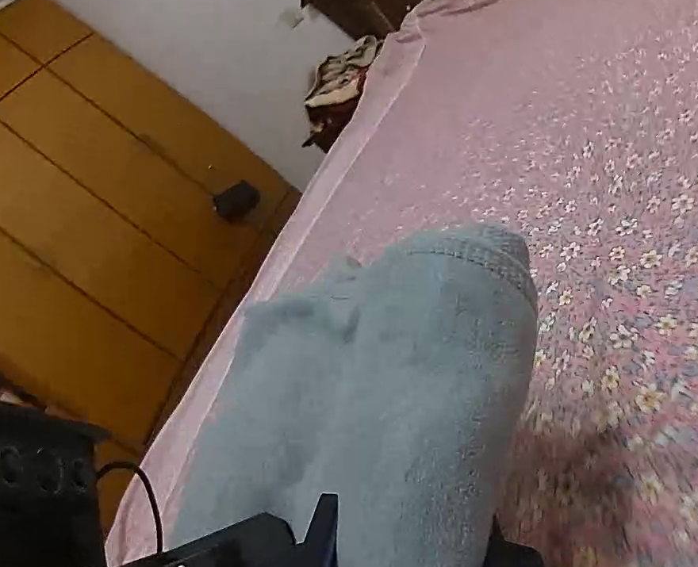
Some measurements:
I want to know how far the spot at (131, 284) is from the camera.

223.0 centimeters.

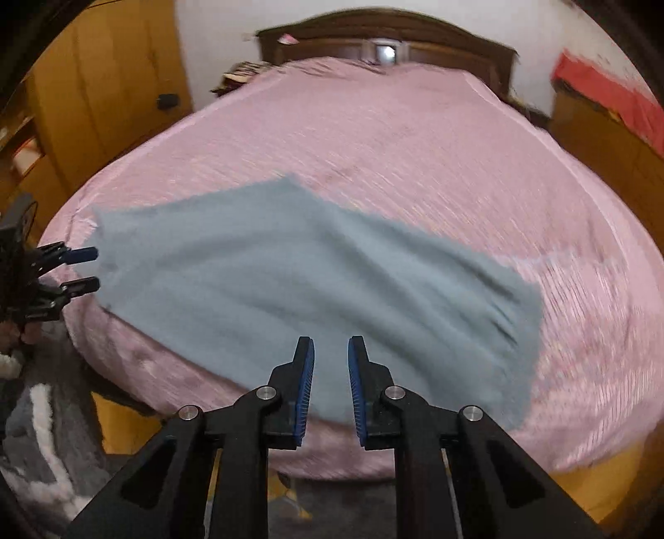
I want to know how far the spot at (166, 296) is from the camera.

23.9 centimeters.

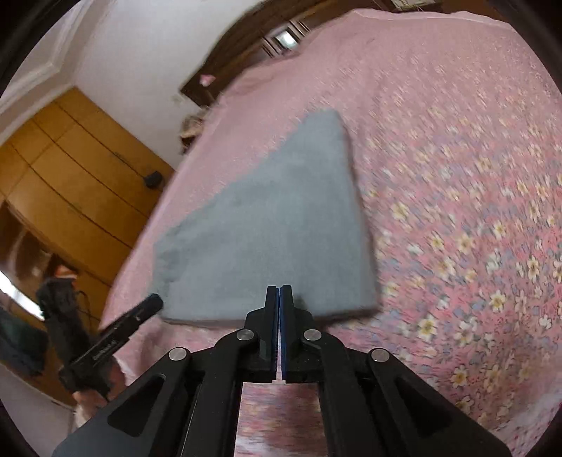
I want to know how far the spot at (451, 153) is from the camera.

11.9 centimeters.

